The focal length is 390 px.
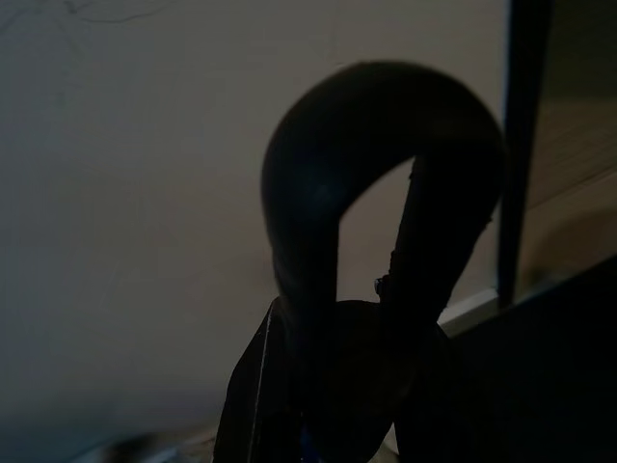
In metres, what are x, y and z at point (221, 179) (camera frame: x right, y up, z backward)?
(-0.072, 0.040, -0.316)

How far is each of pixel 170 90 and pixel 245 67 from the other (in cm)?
5.2

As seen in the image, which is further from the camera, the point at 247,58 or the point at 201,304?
the point at 201,304

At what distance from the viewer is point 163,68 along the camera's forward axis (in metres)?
0.245

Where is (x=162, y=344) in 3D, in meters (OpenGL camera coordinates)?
(-0.171, -0.135, -0.447)

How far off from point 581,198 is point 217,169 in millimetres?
835

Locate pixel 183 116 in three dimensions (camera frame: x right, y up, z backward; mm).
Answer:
(-88, 79, -270)

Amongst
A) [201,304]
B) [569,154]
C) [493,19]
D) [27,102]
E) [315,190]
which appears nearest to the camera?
[315,190]

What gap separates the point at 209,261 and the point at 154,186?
102 mm

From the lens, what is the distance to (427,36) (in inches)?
11.21

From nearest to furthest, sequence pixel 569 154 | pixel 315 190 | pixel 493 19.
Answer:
pixel 315 190
pixel 493 19
pixel 569 154

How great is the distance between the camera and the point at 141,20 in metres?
0.223

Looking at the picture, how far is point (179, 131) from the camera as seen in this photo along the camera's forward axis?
0.911 feet

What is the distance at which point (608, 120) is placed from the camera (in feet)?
2.560

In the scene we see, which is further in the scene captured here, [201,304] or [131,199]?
[201,304]

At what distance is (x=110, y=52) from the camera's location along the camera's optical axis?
0.752 feet

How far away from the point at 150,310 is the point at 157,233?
0.108 m

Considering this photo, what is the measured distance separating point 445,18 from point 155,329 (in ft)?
1.324

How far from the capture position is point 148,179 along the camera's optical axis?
0.297m

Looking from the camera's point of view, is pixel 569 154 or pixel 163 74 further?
pixel 569 154

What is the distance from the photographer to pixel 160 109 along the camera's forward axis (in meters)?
0.262

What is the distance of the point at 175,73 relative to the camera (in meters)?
0.250

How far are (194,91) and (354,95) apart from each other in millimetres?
246
